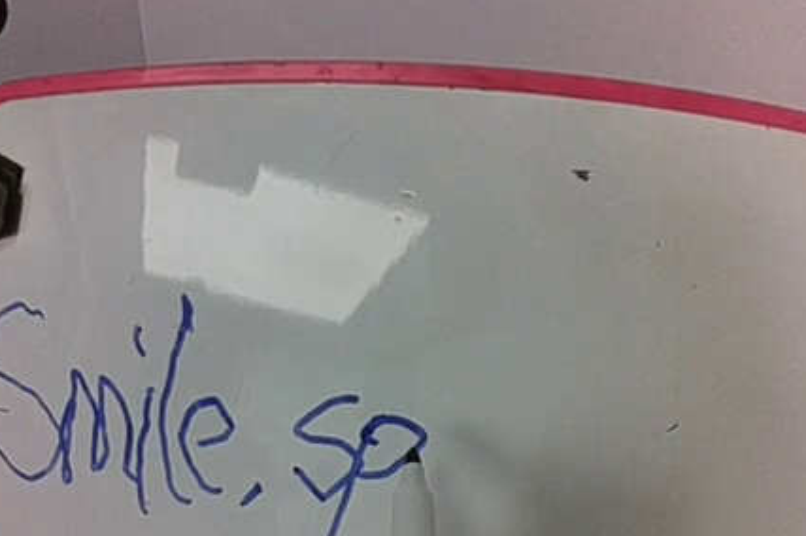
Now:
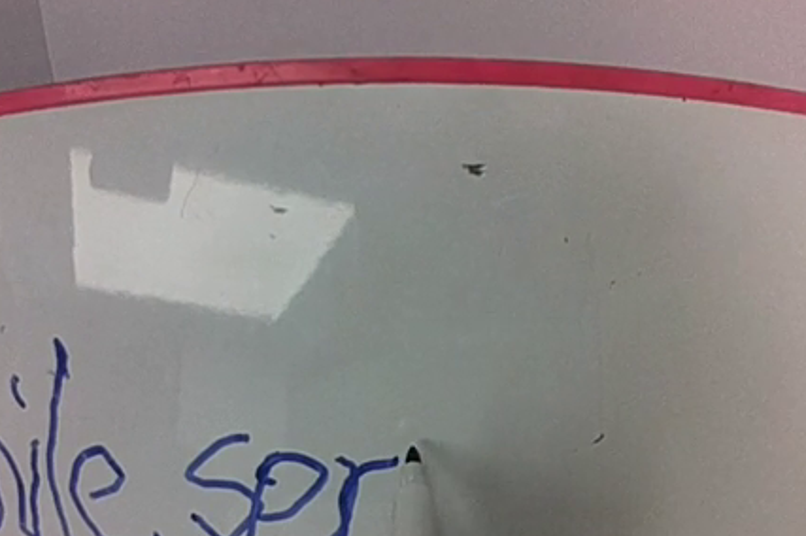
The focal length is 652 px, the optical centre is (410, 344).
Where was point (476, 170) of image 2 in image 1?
[584, 176]
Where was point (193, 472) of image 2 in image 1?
[301, 428]
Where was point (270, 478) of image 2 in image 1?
[374, 438]
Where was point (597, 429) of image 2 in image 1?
[672, 418]
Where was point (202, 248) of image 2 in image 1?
[333, 223]
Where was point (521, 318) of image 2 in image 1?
[614, 311]
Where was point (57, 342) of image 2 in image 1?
[185, 298]
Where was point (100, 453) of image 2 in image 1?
[214, 404]
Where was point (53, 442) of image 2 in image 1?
[169, 391]
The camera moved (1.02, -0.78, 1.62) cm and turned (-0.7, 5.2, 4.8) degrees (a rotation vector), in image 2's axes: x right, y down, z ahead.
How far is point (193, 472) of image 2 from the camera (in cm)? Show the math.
Match in image 1: (301, 428)
Lens distortion: too large to triangulate
Depth by eye ≈ 14.8 cm
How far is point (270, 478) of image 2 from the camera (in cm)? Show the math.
Match in image 1: (374, 438)
Lens distortion: small
With the camera's turn undone = (374, 438) rotated by (0.7, -5.2, -4.8) degrees = (322, 436)
Disparity in x = 322 - 270 = 52 px
Pixels from centre = 322 - 410 = -88 px
Depth = (focal length * move right - pixels from centre * move ahead) / disparity = (652 * 1.02 - (-88) * 1.62) / 52 = (665.04 - (-142.56)) / 52 = 807.6 / 52 = 15.5 cm
